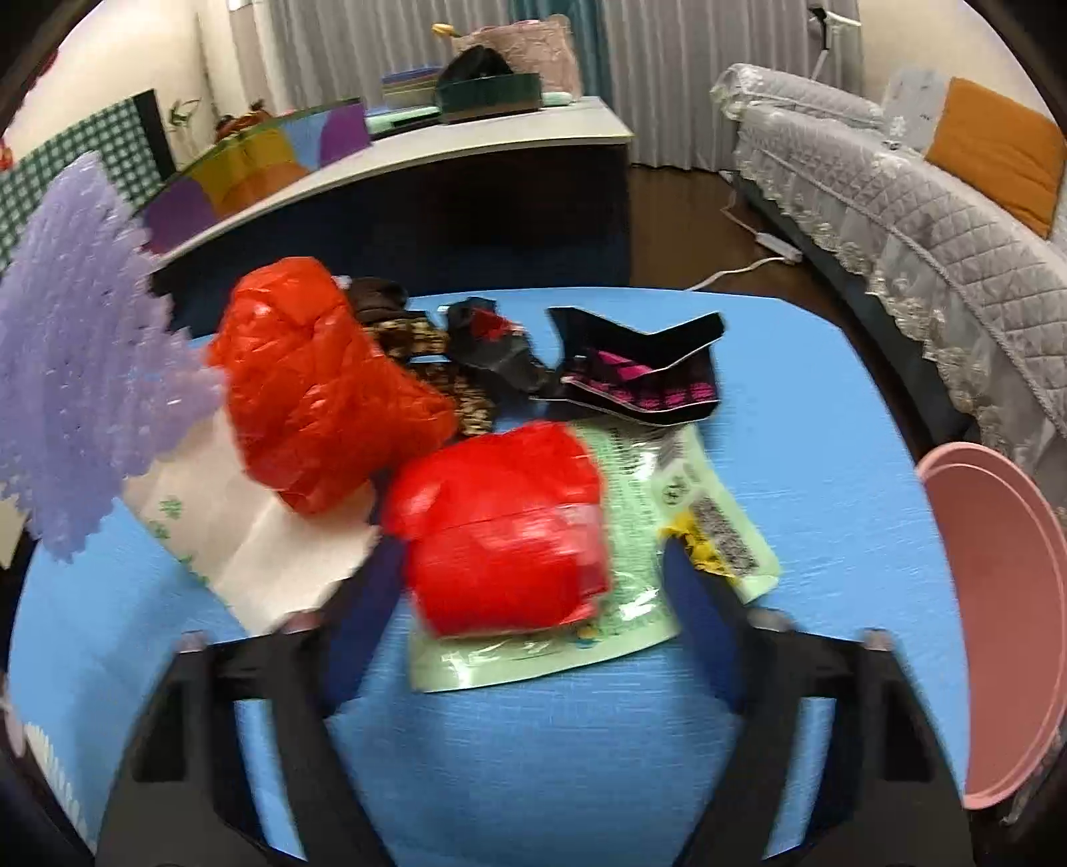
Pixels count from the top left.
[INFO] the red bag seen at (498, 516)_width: 5.5 centimetres.
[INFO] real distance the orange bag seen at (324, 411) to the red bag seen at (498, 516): 5.6 centimetres.
